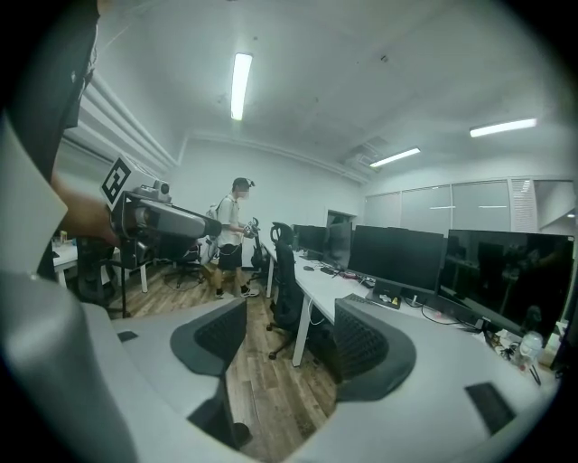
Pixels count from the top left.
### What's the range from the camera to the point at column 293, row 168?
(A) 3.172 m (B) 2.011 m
(A) 3.172 m

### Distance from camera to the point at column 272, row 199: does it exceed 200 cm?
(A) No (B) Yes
(B) Yes

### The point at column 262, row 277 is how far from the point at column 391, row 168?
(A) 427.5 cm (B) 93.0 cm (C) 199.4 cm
(A) 427.5 cm

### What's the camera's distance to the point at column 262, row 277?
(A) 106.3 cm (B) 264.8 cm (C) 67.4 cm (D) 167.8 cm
(B) 264.8 cm

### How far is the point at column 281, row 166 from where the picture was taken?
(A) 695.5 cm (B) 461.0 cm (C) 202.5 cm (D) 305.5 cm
(D) 305.5 cm

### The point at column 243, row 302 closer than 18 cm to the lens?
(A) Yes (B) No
(A) Yes

